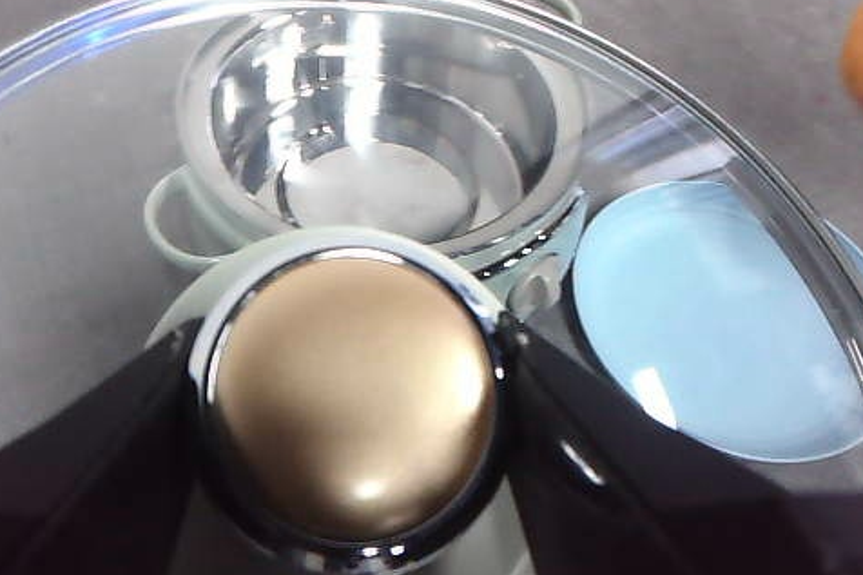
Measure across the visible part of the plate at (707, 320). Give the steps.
Actual size ≈ 18.8 cm
Opposite edges: (620, 199), (795, 462)
Apparent size = √((795 - 620)² + (462 - 199)²) = 316 px
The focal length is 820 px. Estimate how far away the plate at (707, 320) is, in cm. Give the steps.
Depth = focal length · actual size / apparent size = 820 · 18.8 / 316 = 48.8 cm
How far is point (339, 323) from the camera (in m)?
0.107
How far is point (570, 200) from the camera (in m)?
0.428
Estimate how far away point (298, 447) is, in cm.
10.1
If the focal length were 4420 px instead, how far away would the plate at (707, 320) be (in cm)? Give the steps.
Depth = focal length · actual size / apparent size = 4420 · 18.8 / 316 = 263.0 cm
